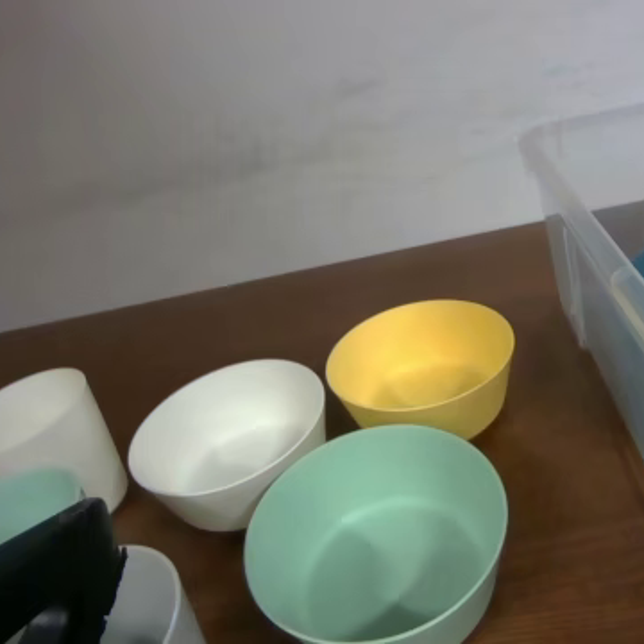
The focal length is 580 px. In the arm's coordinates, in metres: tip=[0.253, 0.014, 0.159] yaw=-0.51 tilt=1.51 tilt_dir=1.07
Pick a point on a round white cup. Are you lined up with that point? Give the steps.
Round white cup: pixel (233, 428)
Where the gripper would land if lowered straight down: below the image
Error right in the image ≈ -0.147 m
Error up in the image ≈ 0.240 m
Image right, in the arm's axes = (cos(yaw), sin(yaw)) = (cos(-0.51), sin(-0.51)) = (0.873, -0.488)
Image up, in the arm's axes = (-sin(yaw), cos(yaw)) = (0.488, 0.873)
Move = error right × image right + error up × image up = -0.147 × (0.873, -0.488) + 0.240 × (0.488, 0.873) = (-0.011, 0.281) m
Target = tip + move = (0.253, 0.014) + (-0.011, 0.281) = (0.242, 0.295) m
Distance to move = √((-0.011)² + 0.281²) = 0.281 m
Lined up (within 0.02 m)? 0.281 ≥ 0.02, so no
